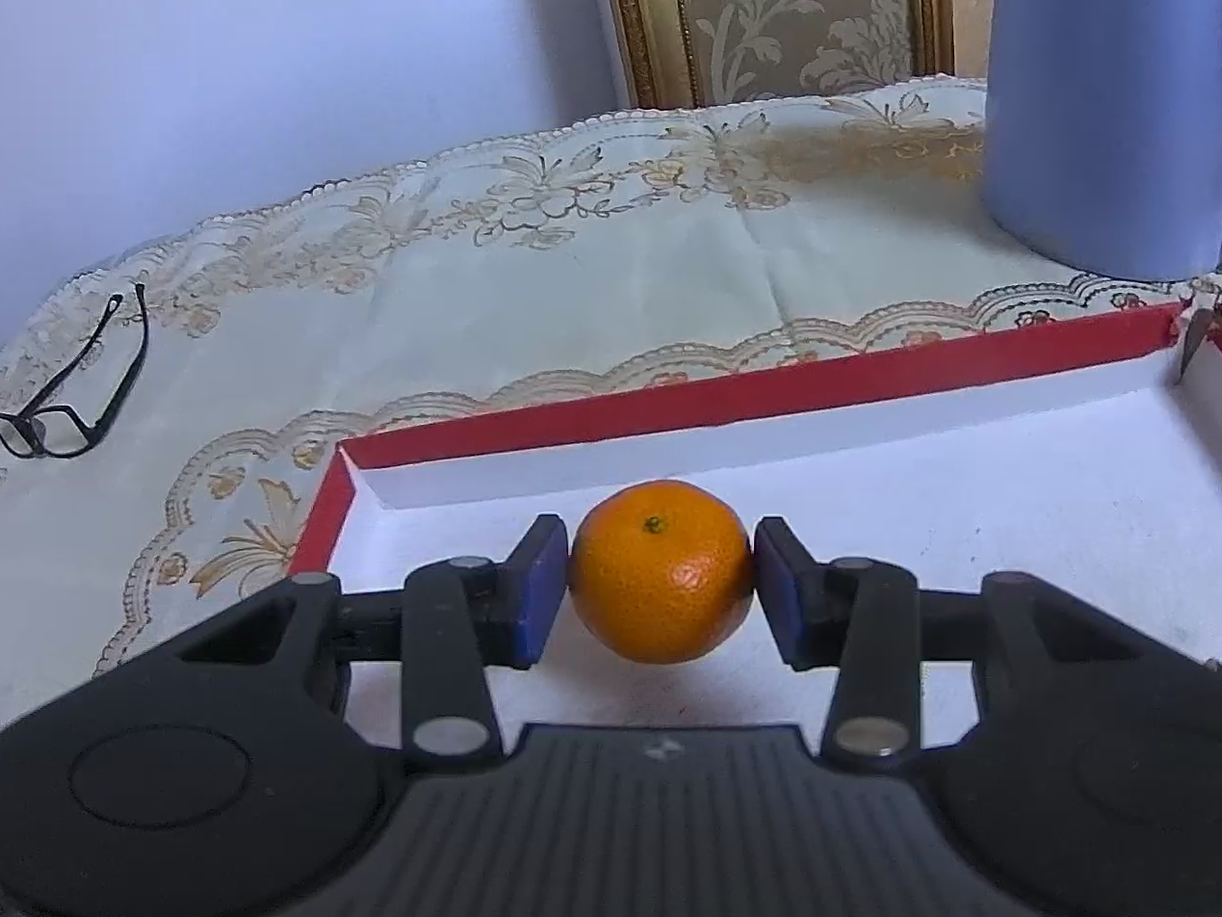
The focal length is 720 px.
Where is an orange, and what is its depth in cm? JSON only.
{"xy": [659, 574], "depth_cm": 13.2}
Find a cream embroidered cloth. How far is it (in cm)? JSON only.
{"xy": [637, 248], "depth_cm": 36.6}
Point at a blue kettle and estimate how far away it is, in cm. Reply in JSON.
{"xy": [1129, 144], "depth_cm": 25.1}
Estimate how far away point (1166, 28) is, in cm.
21.5
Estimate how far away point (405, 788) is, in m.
0.06
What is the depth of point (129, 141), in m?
0.68
